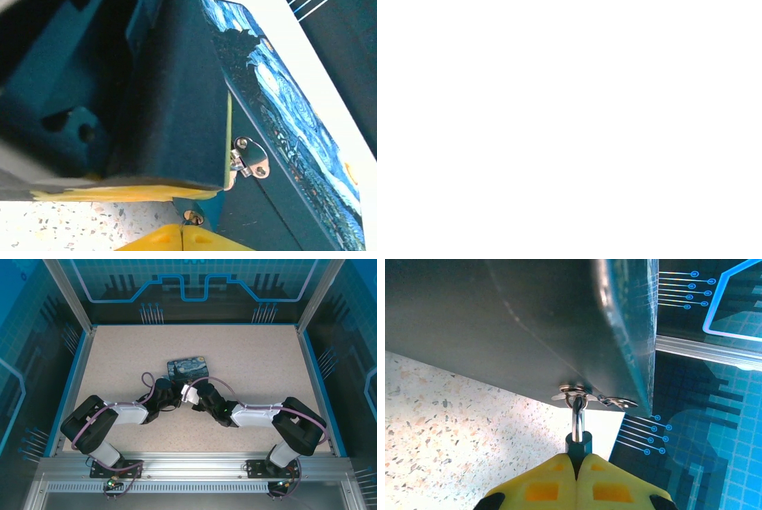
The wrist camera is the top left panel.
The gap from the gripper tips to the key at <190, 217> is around 1.2 centimeters.
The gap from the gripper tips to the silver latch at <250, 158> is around 5.6 centimeters.
